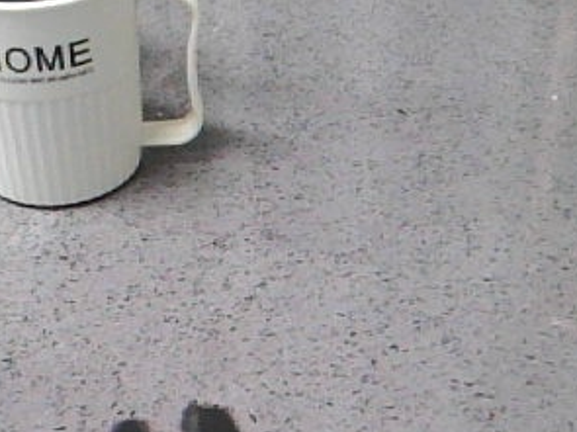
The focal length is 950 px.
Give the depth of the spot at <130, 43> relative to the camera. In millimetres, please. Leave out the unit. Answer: 374
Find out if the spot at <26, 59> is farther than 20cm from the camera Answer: yes
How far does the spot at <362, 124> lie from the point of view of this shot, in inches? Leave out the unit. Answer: 17.8
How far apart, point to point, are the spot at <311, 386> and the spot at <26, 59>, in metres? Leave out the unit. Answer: 0.156
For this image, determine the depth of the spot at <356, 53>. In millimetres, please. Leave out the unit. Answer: 507
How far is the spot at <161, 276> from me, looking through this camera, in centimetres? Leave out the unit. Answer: 36.3
